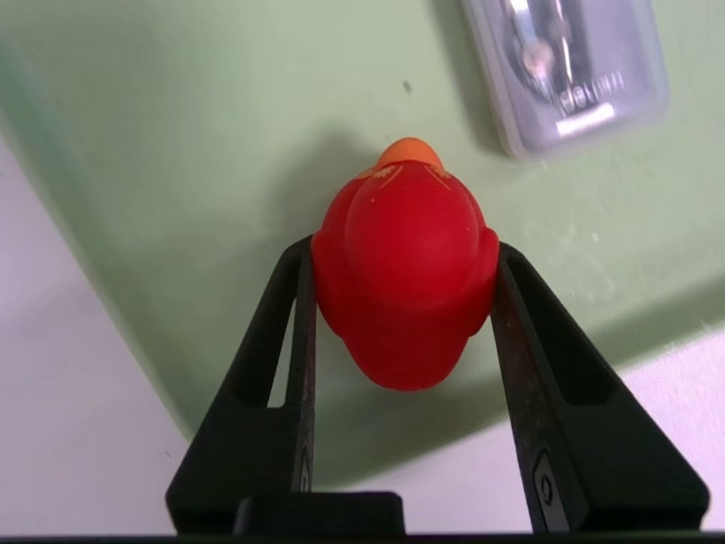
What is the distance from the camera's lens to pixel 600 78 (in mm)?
112

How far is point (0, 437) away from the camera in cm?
14.0

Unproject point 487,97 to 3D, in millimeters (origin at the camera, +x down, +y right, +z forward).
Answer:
(-44, 32, 123)

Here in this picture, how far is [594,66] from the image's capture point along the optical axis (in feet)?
0.367

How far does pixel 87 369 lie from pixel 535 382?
121mm

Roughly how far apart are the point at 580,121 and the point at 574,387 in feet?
0.214

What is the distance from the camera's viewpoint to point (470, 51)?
121mm

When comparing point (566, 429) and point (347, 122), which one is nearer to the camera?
point (566, 429)

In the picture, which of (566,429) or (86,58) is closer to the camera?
(566,429)

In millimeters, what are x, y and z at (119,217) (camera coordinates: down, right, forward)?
(-14, -64, 128)

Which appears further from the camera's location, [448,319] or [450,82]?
[450,82]

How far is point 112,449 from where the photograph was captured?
0.142 m

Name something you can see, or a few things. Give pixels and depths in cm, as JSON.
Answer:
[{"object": "red rubber duck", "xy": [405, 280], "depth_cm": 9.4}, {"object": "green tray", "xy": [180, 189], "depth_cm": 12.6}]

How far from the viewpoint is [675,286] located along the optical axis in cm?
13.4

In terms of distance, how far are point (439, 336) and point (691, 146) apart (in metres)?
0.087

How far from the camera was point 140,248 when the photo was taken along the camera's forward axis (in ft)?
0.424

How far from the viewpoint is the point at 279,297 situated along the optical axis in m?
0.102
